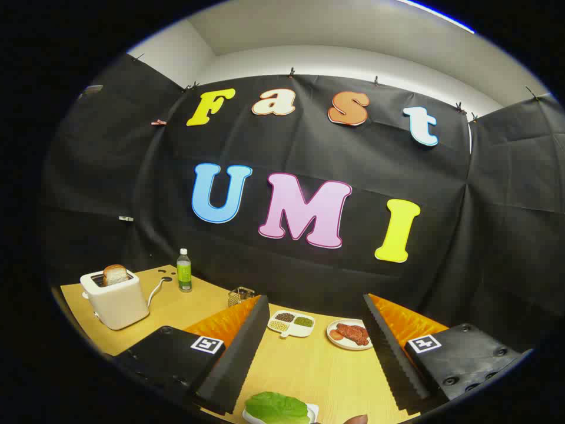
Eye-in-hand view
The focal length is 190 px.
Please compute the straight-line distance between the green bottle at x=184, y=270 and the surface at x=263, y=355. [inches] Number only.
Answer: 19.7
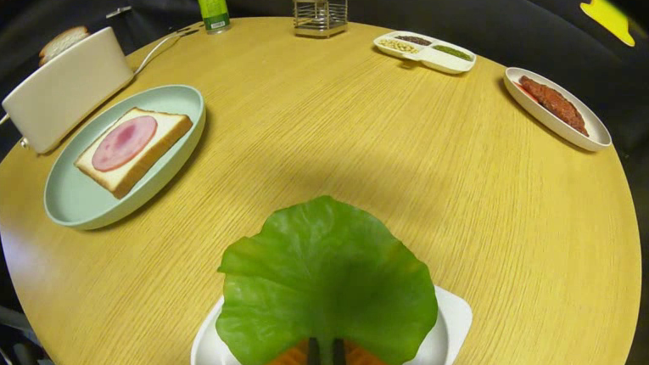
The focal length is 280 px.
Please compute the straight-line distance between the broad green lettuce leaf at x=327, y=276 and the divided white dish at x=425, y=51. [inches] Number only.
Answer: 16.8
